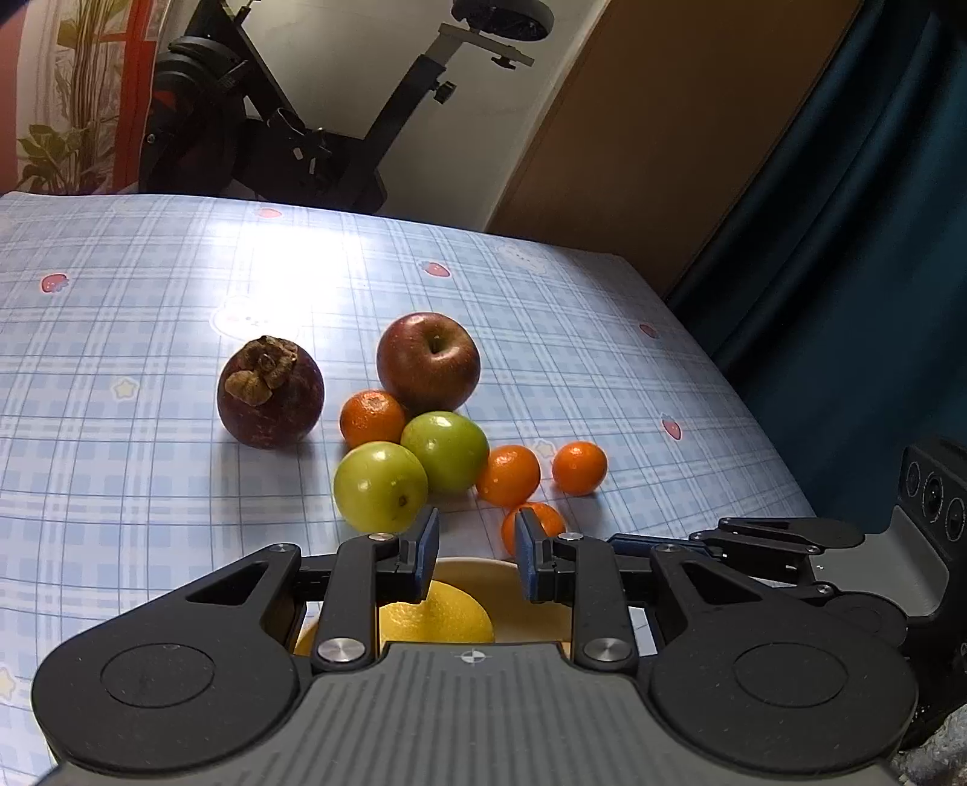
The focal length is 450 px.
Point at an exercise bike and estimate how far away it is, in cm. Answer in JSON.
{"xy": [203, 142], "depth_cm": 79.7}
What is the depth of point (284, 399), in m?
0.202
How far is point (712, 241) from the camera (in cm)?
61.0
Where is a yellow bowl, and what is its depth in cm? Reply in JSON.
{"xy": [491, 582], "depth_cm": 20.8}
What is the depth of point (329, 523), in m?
0.218
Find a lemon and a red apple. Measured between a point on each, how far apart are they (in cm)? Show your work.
Lemon: at (448, 618), depth ≈ 15.9 cm
Red apple: at (428, 361), depth ≈ 25.2 cm
Offset across the image ≈ 10.8 cm
Depth offset = 25.2 - 15.9 = 9.3 cm
Distance = sqrt(offset across the image^2 + depth offset^2) = sqrt(10.8^2 + 9.3^2) = 14.3 cm
